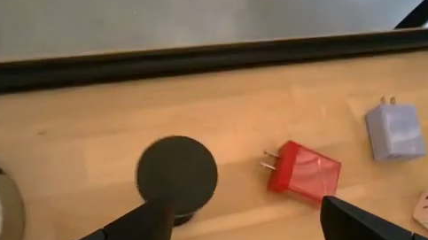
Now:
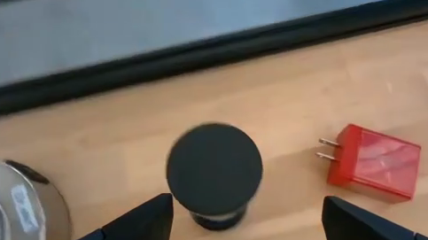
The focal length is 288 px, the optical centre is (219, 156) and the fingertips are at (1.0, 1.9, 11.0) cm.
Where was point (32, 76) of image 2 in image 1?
out of view
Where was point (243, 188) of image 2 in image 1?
[200, 194]
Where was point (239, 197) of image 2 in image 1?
[200, 200]
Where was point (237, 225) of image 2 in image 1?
[187, 222]
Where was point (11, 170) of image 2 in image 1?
out of view
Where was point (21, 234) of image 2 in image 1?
out of view
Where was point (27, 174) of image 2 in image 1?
out of view
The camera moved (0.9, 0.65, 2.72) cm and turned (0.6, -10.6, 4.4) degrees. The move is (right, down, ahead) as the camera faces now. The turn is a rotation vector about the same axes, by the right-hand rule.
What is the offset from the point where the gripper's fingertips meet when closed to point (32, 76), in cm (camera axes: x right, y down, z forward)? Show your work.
Match in image 1: out of view, so can't triangulate
Estimated depth ≈ 24.9 cm
Right of the camera ≈ -16.4 cm
Down from the camera ≈ -7.0 cm
Offset = (right, down, depth) - fingertips = (-16.4, -7.0, 24.9) - (1.0, 1.9, 11.0) = (-17.4, -8.9, 13.9) cm
Would the fingertips close on that exact spot? no
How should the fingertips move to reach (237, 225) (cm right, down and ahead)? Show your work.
Match in image 1: (187, 222)
Lens distortion: small
With the camera's turn undone = (187, 222) rotated by (-0.6, 10.6, -4.4) degrees = (246, 225)
Disparity in x = 246 - 237 = 9 px, too small to triangulate
Estimated depth ≈ 22.2 cm
Right of the camera = (x - centre x) · depth / focal length = (237 - 219) · 22.2 / 288 = 1.4 cm
Down from the camera = (y - centre y) · depth / focal length = (225 - 156) · 22.2 / 288 = 5.3 cm
Offset = (right, down, depth) - fingertips = (1.4, 5.3, 22.2) - (1.0, 1.9, 11.0) = (0.4, 3.4, 11.2) cm
Would the fingertips close on that exact spot? no
